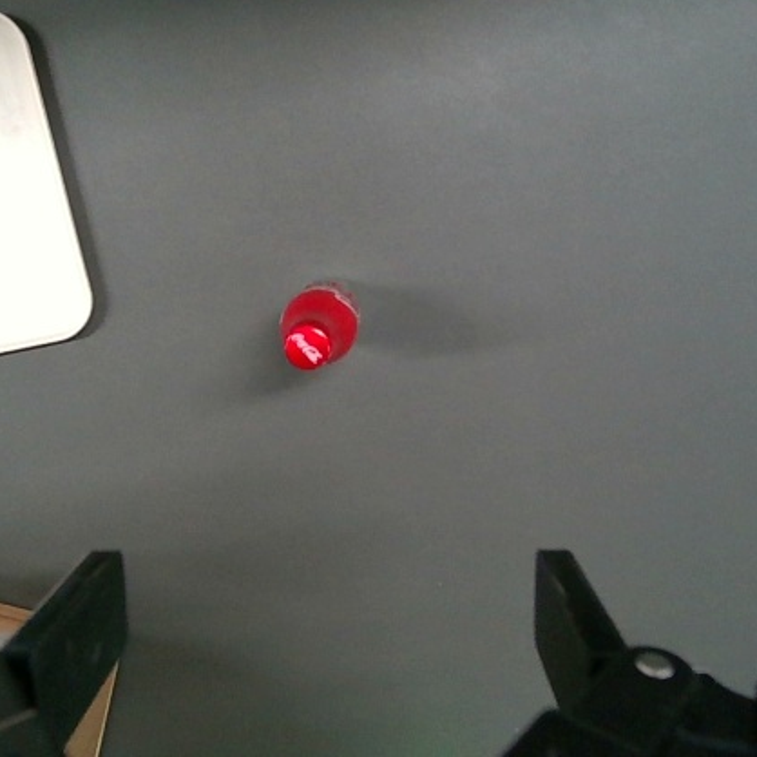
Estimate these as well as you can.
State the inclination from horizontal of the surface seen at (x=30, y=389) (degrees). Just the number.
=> 0
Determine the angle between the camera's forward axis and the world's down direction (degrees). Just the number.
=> 12
